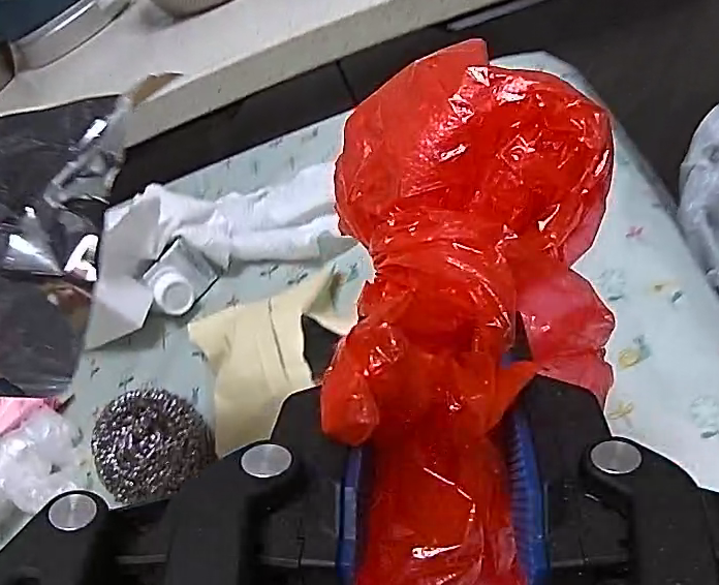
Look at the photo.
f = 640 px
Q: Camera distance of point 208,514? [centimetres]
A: 7 centimetres
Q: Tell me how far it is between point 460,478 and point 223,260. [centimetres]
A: 39 centimetres
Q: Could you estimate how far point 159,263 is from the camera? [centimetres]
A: 45 centimetres
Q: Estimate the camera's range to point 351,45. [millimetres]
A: 584 millimetres
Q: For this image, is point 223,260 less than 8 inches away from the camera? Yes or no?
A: no
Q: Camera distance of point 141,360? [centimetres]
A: 46 centimetres
